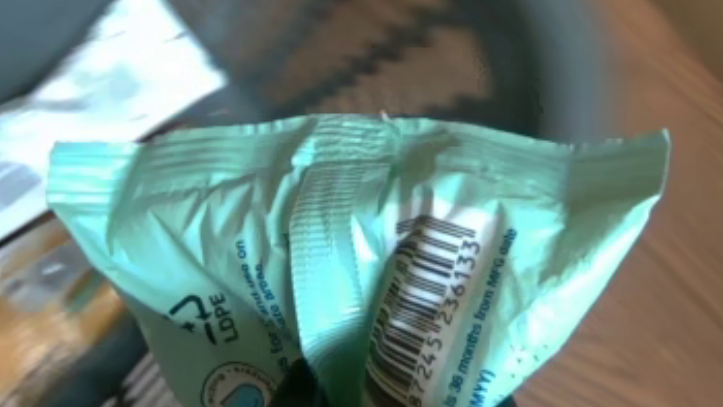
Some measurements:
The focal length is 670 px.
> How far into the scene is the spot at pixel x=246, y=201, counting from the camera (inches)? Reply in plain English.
The estimated depth of the spot at pixel x=246, y=201 from the camera is 3.3 inches.
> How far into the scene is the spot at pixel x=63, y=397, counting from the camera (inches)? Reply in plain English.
The estimated depth of the spot at pixel x=63, y=397 from the camera is 14.5 inches.
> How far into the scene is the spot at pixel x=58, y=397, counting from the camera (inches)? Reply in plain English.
The estimated depth of the spot at pixel x=58, y=397 from the camera is 14.5 inches.
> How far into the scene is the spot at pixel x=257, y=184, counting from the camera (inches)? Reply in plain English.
The estimated depth of the spot at pixel x=257, y=184 from the camera is 3.3 inches.
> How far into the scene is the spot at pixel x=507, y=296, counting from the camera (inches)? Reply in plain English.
The estimated depth of the spot at pixel x=507, y=296 from the camera is 2.9 inches.
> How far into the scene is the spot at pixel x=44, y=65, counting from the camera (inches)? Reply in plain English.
The estimated depth of the spot at pixel x=44, y=65 from the camera is 15.2 inches.
